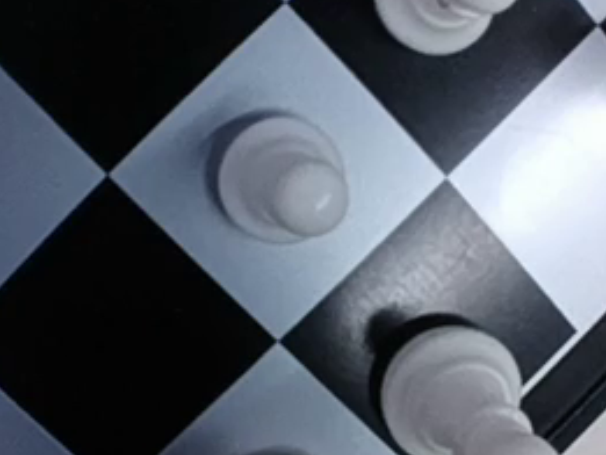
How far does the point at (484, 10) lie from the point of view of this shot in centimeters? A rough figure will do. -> 9 cm
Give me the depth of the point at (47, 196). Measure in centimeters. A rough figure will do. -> 10 cm
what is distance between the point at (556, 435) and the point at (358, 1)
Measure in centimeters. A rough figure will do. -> 7 cm
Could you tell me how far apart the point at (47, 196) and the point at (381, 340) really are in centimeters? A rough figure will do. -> 5 cm
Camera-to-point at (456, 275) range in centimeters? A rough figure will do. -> 11 cm
